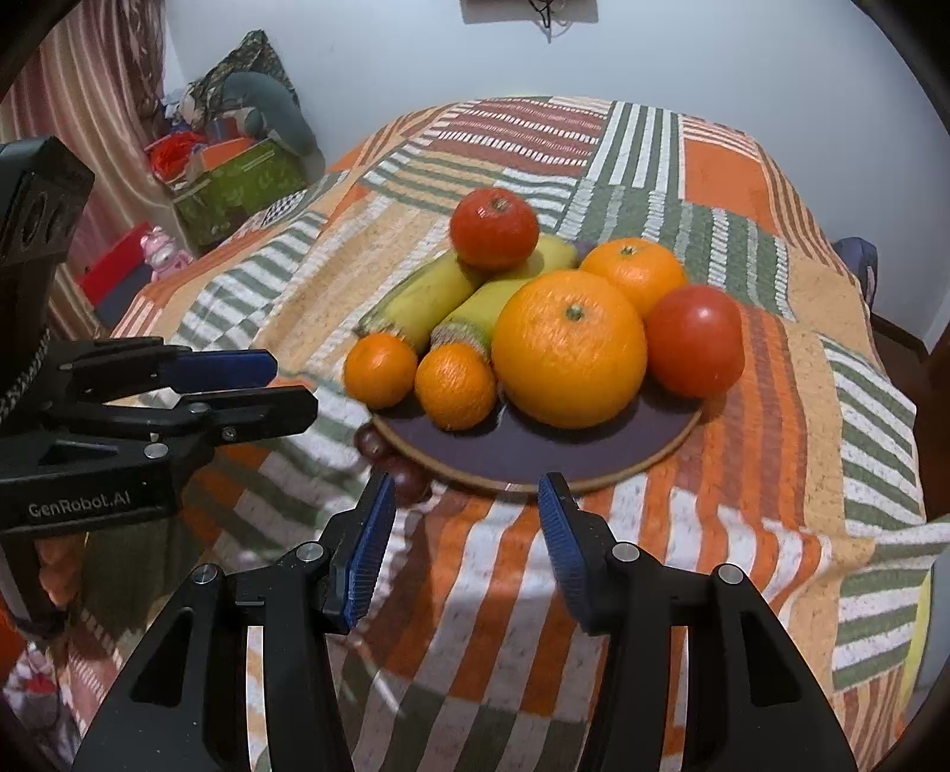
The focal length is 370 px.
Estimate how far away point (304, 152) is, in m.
1.181
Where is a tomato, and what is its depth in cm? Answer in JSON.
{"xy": [694, 328], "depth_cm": 12.1}
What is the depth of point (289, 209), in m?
0.428
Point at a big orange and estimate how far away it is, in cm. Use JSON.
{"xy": [569, 344], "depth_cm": 12.8}
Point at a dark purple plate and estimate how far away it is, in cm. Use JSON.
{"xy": [509, 451], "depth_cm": 15.1}
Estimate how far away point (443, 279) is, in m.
0.191
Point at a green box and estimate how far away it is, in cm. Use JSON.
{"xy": [219, 202], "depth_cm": 100.8}
